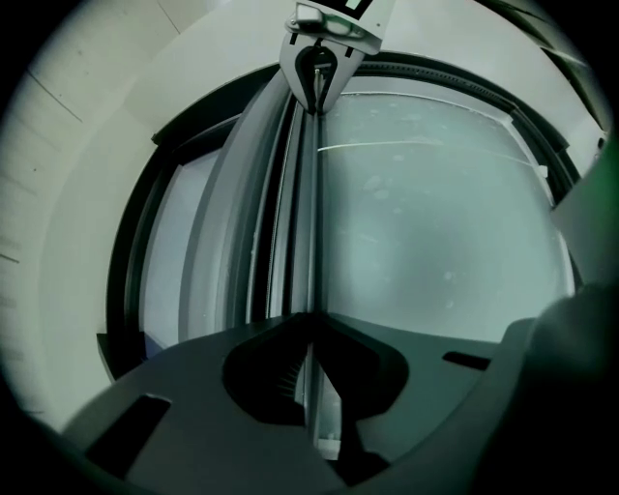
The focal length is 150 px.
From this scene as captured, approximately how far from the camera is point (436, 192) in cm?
16.9

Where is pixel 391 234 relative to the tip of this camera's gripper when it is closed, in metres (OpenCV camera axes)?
(0.094, -0.068, 0.060)

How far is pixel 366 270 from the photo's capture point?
167mm

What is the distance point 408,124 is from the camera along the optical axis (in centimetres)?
21.3

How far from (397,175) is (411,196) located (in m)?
0.041

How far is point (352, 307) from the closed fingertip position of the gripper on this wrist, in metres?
0.068

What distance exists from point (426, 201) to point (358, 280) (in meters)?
0.149

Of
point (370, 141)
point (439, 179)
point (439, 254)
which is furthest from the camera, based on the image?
point (370, 141)

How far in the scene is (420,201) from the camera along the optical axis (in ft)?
0.564

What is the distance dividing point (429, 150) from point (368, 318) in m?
0.295

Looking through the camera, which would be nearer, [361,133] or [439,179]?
[439,179]

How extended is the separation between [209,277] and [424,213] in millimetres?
248

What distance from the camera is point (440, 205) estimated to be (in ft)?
0.535

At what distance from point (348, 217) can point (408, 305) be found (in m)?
0.133

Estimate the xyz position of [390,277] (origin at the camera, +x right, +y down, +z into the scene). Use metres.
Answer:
(0.095, 0.038, 0.158)

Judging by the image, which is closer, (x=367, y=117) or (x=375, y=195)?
(x=375, y=195)

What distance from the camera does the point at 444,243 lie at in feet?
0.495

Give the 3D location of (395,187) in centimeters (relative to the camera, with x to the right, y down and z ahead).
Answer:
(12.2, -8.5, 18.5)

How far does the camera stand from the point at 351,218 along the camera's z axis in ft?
0.616

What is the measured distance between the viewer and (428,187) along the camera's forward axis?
6.83 inches

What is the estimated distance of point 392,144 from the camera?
20.6 cm

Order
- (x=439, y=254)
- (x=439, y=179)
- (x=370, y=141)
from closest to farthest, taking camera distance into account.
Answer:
(x=439, y=254)
(x=439, y=179)
(x=370, y=141)

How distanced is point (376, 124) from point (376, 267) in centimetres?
28.2

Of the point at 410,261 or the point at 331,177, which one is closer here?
the point at 410,261

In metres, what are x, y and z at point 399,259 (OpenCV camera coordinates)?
(0.108, 0.017, 0.160)
